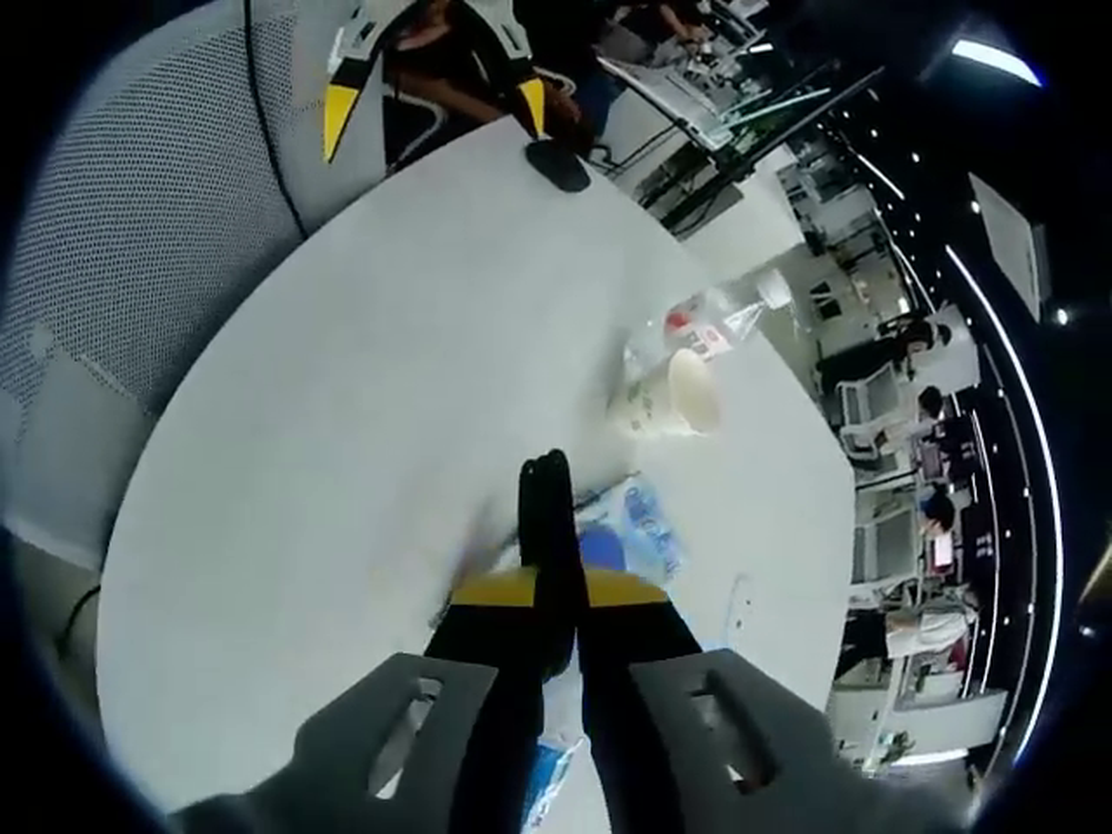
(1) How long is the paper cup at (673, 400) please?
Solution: Lengthwise, the paper cup at (673, 400) comes in at around 8.6 cm.
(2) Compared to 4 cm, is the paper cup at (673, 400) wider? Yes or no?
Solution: Yes.
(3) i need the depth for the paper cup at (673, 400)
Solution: The paper cup at (673, 400) sits 27.3 cm from the camera.
